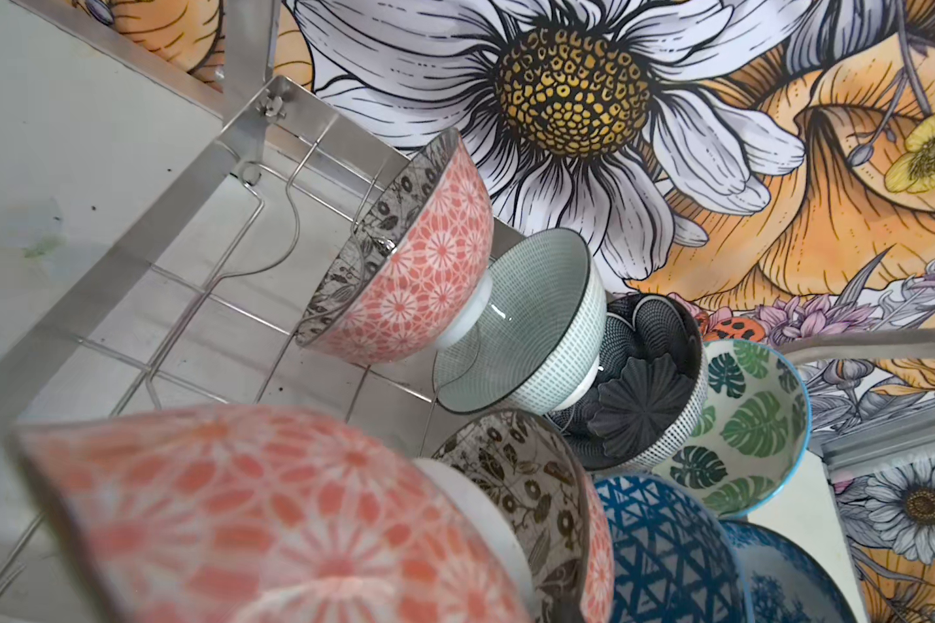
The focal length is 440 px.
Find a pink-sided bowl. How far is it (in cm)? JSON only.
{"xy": [401, 279], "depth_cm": 16.5}
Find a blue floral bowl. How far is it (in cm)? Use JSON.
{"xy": [663, 521], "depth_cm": 22.0}
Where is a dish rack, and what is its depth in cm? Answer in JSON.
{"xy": [222, 219], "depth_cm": 26.0}
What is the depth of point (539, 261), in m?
0.259
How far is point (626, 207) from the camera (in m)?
0.359
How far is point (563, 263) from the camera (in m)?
0.241
